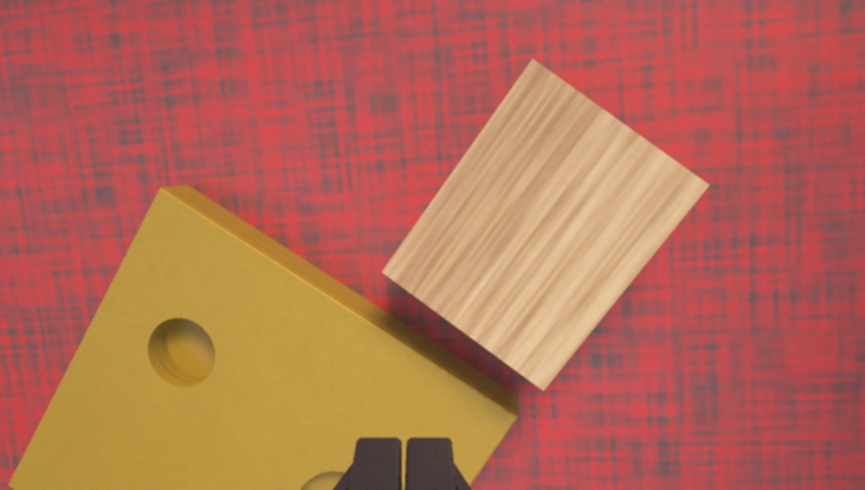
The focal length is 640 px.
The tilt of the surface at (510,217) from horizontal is 0 degrees.
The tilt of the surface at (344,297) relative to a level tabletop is 90 degrees.
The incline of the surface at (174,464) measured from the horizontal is 0 degrees.
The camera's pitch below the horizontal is 79 degrees.
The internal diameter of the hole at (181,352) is 0.9 inches.
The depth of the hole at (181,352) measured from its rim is 0.4 inches.
